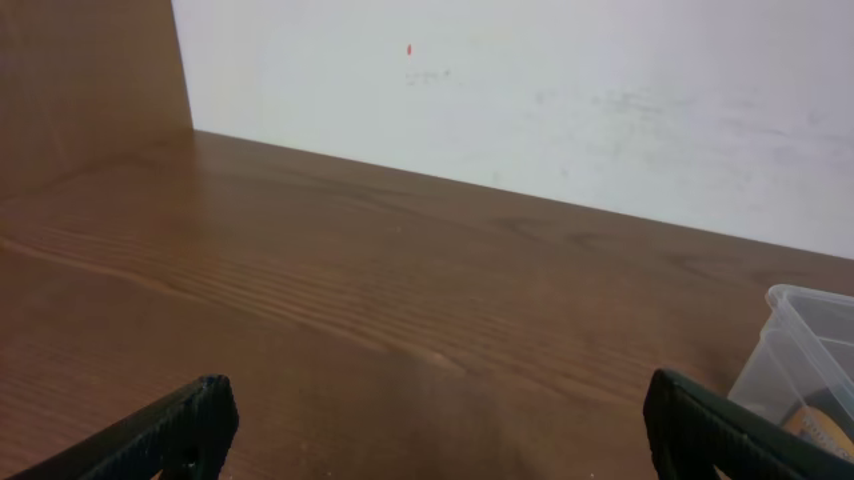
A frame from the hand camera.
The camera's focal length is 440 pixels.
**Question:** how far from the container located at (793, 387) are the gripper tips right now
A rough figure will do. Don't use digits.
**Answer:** Twenty-five centimetres

